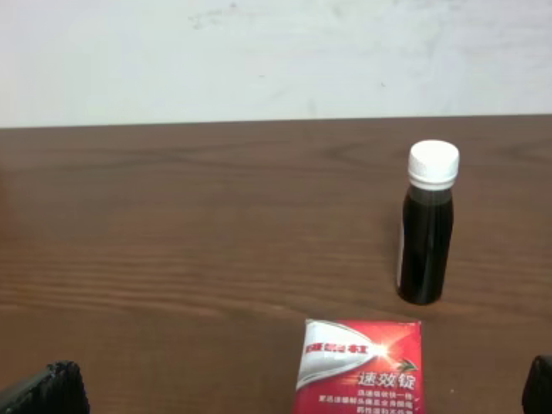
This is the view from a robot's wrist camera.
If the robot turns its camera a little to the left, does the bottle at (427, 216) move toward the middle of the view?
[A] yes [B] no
[B]
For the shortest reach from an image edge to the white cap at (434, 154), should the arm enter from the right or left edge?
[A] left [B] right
[B]
